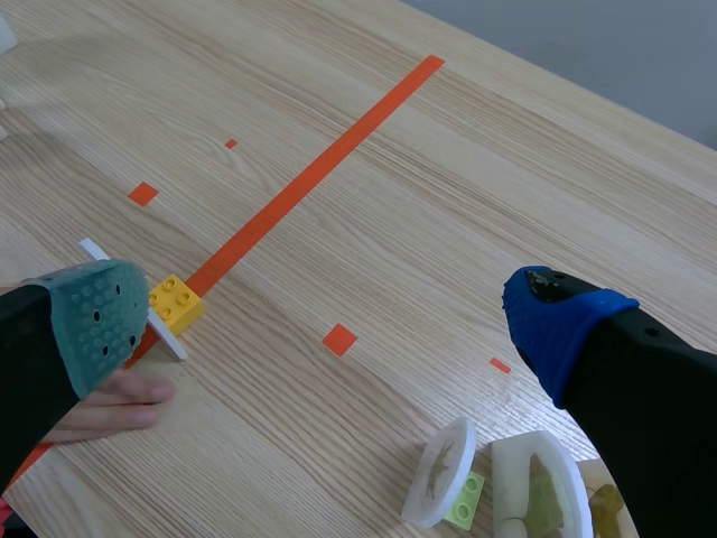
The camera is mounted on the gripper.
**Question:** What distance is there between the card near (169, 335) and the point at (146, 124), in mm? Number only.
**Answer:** 227

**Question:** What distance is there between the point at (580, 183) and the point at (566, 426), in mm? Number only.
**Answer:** 230

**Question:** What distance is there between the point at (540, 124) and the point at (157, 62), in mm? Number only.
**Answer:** 408

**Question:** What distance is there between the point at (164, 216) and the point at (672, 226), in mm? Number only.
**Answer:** 455

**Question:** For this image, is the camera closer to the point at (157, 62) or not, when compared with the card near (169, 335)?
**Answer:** no

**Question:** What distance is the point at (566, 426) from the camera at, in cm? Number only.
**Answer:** 31.0

